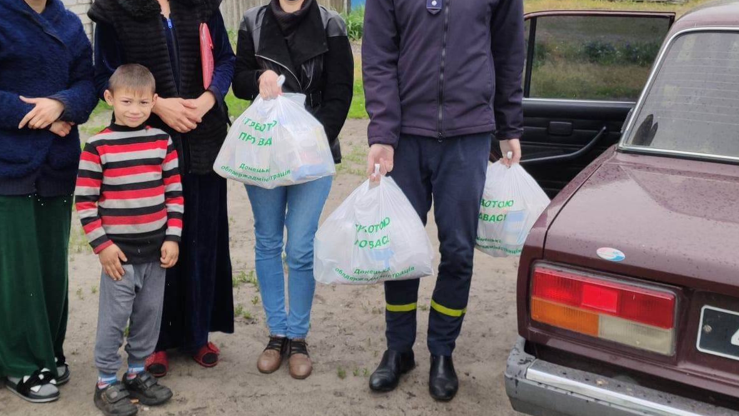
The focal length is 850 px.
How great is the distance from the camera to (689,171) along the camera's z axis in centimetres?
294

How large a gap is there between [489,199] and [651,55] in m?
1.86

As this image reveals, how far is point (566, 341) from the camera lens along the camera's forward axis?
8.91 feet

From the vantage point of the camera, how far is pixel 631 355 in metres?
2.60

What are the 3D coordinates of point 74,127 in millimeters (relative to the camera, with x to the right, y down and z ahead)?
(-1205, -327, 3435)

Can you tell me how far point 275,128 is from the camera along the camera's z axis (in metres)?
3.38

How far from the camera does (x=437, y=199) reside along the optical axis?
11.5 ft

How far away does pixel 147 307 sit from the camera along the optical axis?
136 inches

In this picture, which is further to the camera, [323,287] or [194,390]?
[323,287]

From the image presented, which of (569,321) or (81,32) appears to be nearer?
(569,321)

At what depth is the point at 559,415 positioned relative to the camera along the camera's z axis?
2.65 meters

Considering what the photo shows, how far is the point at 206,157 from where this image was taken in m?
3.56

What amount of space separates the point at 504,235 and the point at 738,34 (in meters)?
1.18

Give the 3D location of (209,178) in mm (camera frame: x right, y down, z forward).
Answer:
(-688, -127, 3645)

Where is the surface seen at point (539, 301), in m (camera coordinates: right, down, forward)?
(0.54, 0.30, 2.72)

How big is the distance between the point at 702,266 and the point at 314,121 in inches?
66.0

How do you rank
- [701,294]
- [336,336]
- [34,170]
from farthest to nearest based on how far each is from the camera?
[336,336], [34,170], [701,294]

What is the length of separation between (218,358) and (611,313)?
1.98 metres

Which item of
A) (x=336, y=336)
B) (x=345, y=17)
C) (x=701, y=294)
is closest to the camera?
(x=701, y=294)

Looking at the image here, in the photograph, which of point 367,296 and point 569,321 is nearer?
point 569,321

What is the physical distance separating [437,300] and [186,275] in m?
1.10

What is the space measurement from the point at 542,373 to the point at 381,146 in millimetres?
1140

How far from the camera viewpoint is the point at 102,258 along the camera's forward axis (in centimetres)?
322
